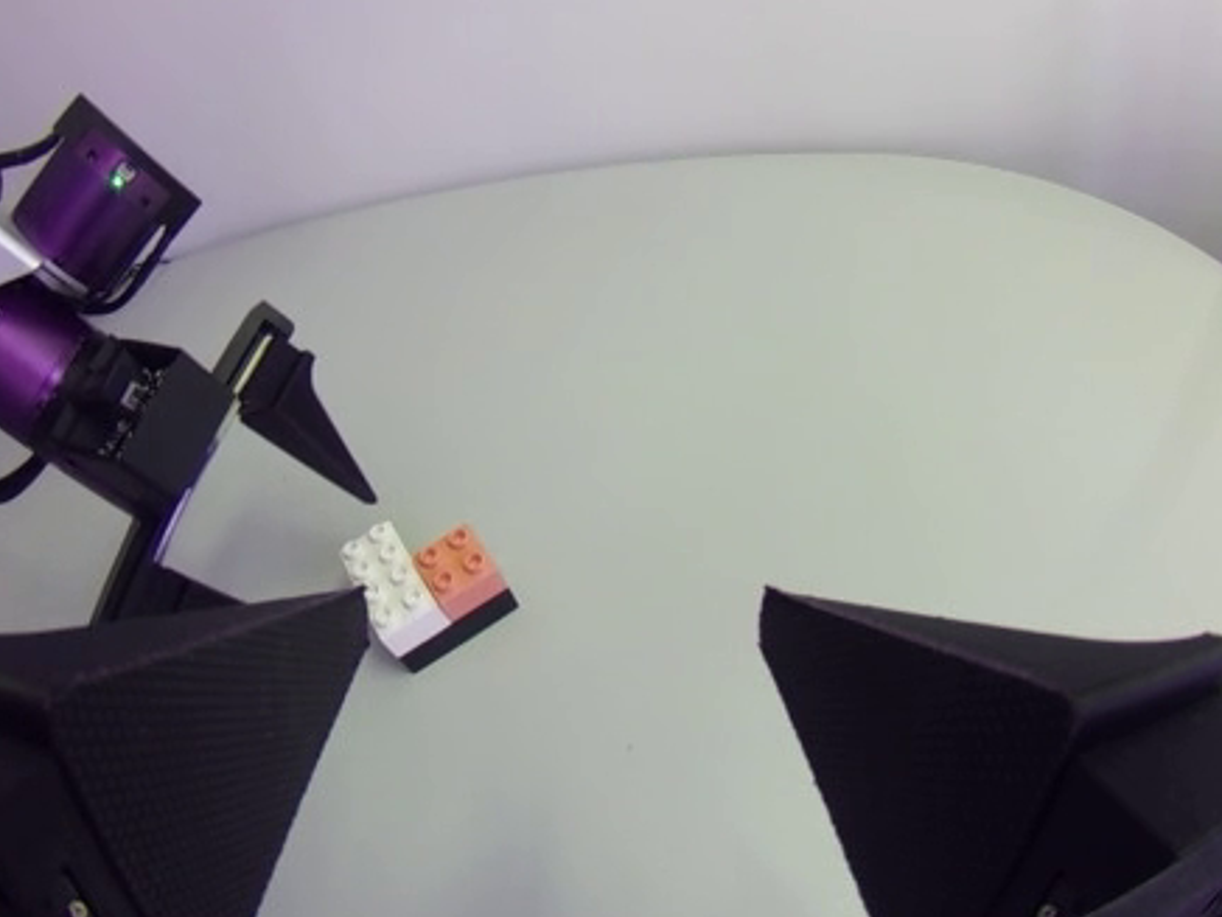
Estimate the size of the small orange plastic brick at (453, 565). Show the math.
Actual size ≈ 3.6 cm
Opposite edges: (437, 539), (479, 605)
Apparent size = √((479 - 437)² + (605 - 539)²) = 78 px
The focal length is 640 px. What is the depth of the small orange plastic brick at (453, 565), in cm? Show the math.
Depth = focal length · actual size / apparent size = 640 · 3.6 / 78 = 29.5 cm
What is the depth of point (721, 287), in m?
0.458
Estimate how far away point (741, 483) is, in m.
0.330
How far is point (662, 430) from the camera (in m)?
0.370
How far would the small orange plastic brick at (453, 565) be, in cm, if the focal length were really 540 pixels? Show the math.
Depth = focal length · actual size / apparent size = 540 · 3.6 / 78 = 24.9 cm
